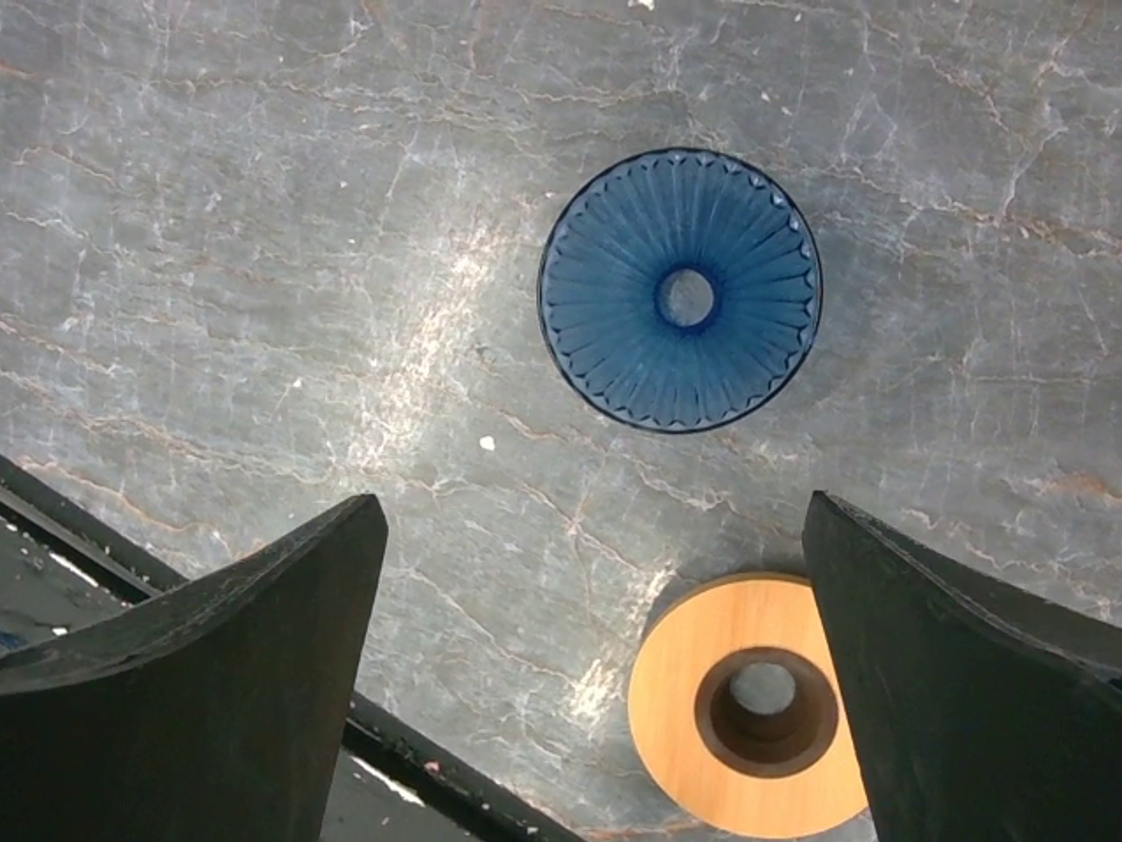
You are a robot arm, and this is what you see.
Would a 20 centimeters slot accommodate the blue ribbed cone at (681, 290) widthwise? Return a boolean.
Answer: True
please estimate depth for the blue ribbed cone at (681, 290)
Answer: 13.0 inches.
